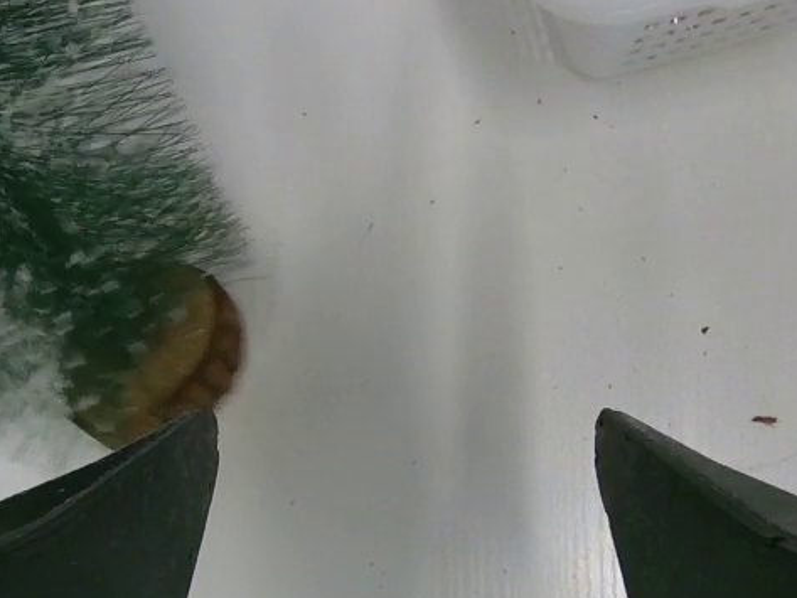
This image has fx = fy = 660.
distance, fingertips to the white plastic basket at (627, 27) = 16.7 centimetres.
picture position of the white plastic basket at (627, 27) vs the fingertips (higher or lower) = Higher.
